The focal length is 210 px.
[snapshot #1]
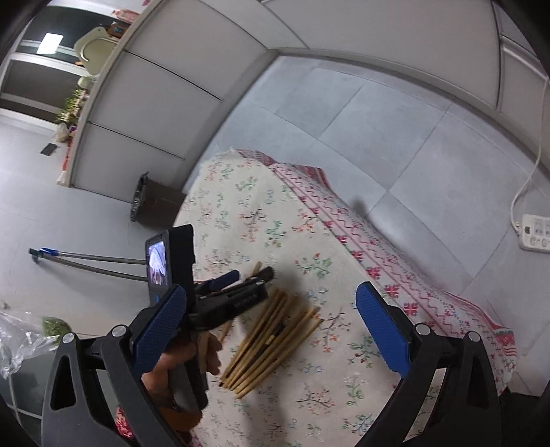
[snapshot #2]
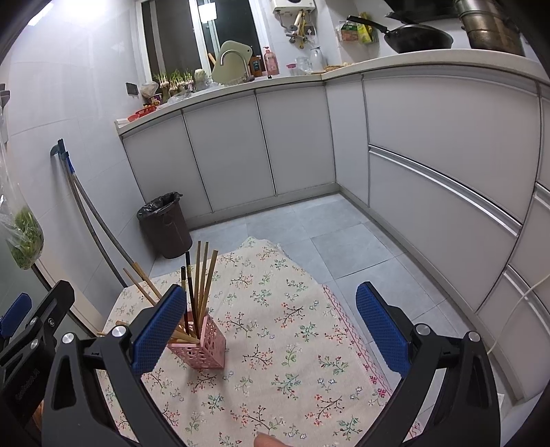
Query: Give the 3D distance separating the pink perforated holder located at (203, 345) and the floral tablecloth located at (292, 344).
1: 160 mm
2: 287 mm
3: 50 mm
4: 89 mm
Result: 1: 160 mm
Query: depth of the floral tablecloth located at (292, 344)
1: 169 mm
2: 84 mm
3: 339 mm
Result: 3: 339 mm
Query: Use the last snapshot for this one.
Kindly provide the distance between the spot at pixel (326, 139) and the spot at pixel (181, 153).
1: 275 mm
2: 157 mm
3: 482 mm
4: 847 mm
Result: 4: 847 mm
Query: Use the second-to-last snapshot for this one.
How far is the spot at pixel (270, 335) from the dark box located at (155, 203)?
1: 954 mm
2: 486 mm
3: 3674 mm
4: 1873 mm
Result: 1: 954 mm
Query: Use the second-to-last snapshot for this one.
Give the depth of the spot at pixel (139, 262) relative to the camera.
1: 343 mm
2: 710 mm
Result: 2: 710 mm
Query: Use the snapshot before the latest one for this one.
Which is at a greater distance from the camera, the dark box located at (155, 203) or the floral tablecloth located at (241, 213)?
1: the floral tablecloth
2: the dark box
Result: 2: the dark box
